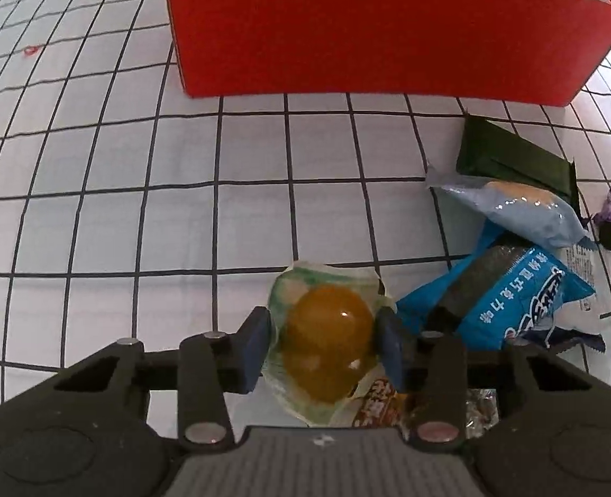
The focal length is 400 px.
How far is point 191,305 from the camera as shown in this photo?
174 mm

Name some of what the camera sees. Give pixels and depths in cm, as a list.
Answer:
- crinkled wrapper (380, 407): 14.1 cm
- checked tabletop (89, 164): 19.7 cm

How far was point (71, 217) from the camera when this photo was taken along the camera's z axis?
0.605 feet

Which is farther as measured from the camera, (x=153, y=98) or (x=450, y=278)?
(x=153, y=98)

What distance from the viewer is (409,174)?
0.690 ft

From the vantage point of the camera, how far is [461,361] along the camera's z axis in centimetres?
8.5

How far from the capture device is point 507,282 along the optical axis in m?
0.146

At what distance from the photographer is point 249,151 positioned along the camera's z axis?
0.681ft

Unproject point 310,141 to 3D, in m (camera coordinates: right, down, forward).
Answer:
(0.002, -0.059, 0.213)

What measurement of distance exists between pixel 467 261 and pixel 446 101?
130 mm

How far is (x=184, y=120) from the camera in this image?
21.2 cm

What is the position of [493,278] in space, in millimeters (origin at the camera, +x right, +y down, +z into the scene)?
(76, 13, 149)

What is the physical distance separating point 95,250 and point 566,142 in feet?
1.018

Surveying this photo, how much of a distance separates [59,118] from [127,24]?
9.8 cm

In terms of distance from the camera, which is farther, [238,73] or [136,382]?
[238,73]

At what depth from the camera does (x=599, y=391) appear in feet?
0.199

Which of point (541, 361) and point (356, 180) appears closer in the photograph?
point (541, 361)

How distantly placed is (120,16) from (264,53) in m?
0.159
